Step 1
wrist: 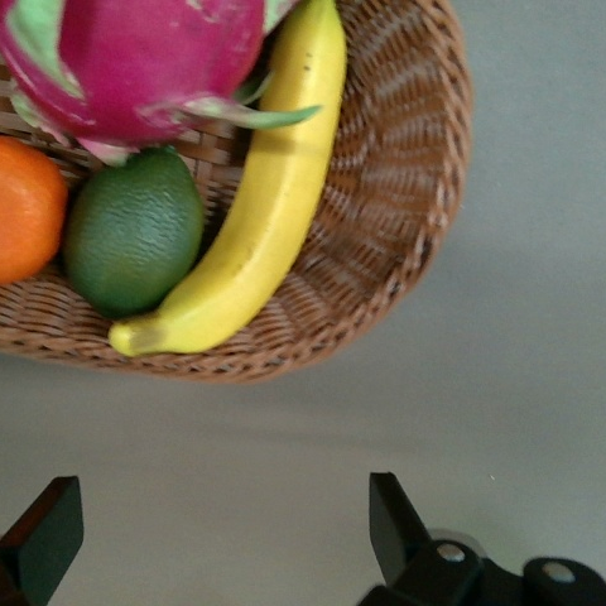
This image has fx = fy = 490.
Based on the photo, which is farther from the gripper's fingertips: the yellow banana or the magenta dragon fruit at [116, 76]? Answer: The magenta dragon fruit.
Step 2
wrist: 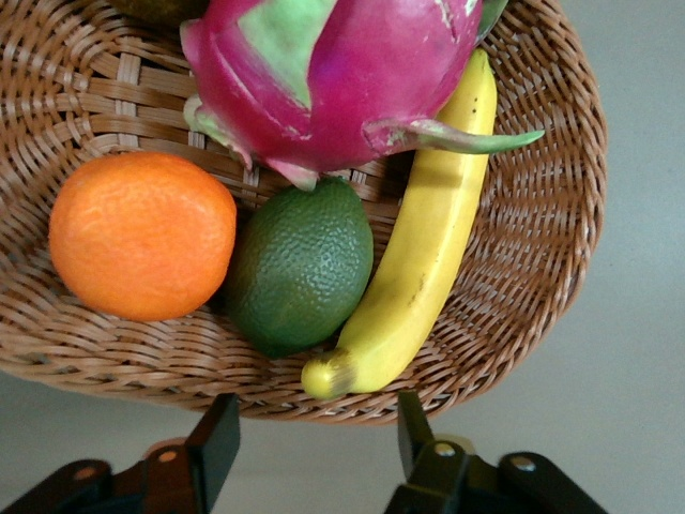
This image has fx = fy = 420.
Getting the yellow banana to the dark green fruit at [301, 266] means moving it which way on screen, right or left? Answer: Left.
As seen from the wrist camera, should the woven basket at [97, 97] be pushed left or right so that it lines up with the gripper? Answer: Right.
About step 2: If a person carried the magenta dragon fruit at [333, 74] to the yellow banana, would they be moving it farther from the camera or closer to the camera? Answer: Farther.
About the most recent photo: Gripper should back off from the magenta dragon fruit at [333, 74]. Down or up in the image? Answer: Down.
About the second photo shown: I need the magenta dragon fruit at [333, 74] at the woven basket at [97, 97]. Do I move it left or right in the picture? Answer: Left.
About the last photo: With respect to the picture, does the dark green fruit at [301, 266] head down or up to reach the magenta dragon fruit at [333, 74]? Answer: Up.
